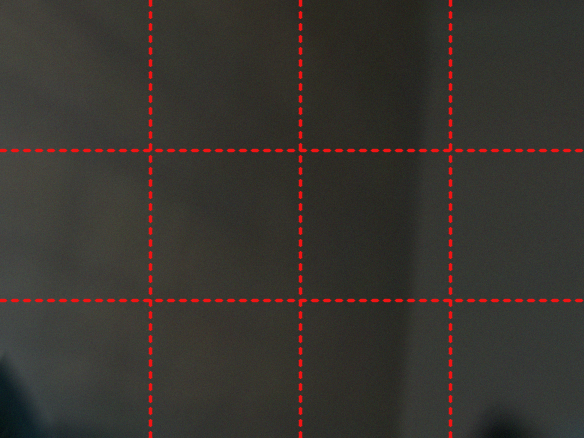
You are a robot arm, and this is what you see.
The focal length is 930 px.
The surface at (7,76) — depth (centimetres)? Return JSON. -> {"answer_cm": 34.2}
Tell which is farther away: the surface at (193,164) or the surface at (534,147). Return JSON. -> {"answer": "surface at (534,147)"}
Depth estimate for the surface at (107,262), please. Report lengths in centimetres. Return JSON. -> {"answer_cm": 40.9}
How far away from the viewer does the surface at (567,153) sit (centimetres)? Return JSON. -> {"answer_cm": 88.8}
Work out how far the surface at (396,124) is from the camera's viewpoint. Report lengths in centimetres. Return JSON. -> {"answer_cm": 83.6}
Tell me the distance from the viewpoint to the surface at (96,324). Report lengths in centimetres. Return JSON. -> {"answer_cm": 40.2}
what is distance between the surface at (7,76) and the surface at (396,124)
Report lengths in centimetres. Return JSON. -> {"answer_cm": 52.9}
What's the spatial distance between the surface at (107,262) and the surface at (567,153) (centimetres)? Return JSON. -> {"answer_cm": 57.8}
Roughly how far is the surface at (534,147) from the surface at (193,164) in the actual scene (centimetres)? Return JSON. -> {"answer_cm": 48.9}
